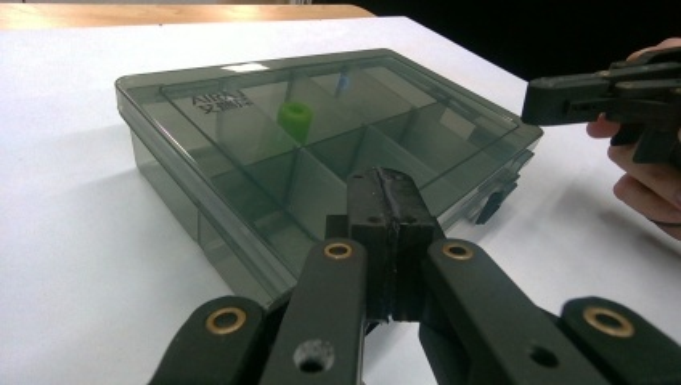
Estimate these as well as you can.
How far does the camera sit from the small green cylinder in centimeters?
17.5 centimeters
